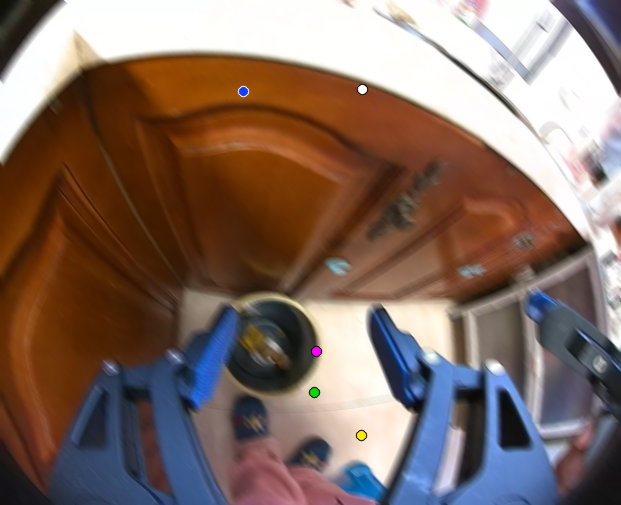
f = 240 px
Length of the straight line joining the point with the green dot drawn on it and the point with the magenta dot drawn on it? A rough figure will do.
0.27 m
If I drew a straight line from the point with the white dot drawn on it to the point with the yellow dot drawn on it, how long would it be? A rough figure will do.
0.94 m
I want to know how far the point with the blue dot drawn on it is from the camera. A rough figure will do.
0.13 m
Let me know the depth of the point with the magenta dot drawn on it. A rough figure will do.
0.53 m
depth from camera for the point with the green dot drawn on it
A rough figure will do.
0.68 m
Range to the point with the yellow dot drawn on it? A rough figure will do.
0.64 m
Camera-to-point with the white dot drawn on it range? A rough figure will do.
0.13 m
